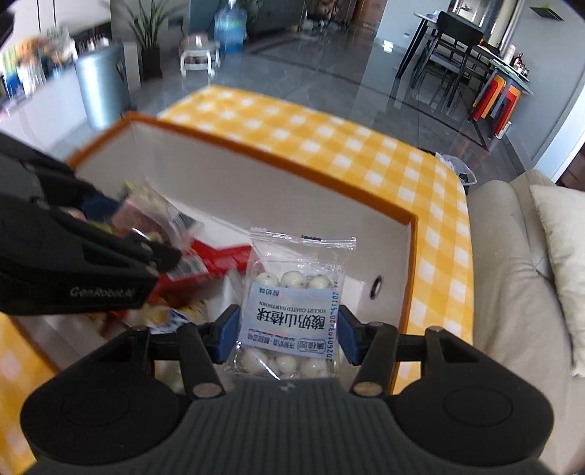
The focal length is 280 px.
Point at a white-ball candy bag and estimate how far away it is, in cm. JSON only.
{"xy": [287, 338], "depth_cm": 12.7}
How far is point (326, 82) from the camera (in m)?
1.63
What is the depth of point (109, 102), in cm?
93.3
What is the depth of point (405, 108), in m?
1.65
